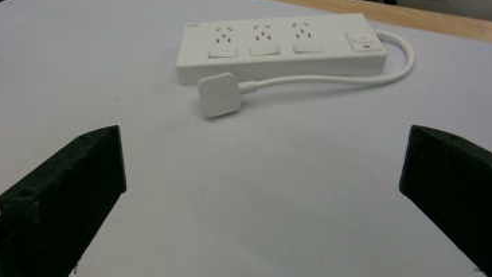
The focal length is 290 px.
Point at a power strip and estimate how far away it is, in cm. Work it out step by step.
Location: (327, 45)
Edge pixels: (179, 53), (381, 43)
Span in pixels = √((381 - 179)² + (53 - 43)²) = 202 px
Physical span ≈ 21.0 cm
Depth = focal length · physical span / span in pixels = 290 · 21.0 / 202 = 30.1 cm
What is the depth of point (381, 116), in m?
0.263
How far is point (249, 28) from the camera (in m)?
0.338
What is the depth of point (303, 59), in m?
0.292
